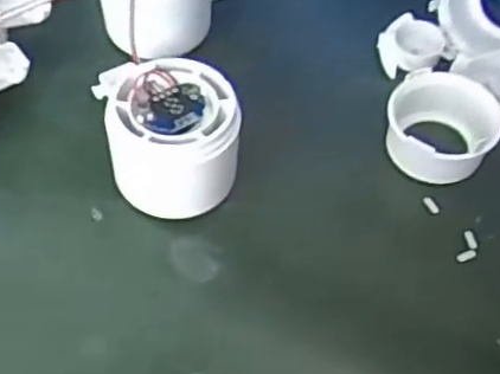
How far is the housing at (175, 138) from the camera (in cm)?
33.2
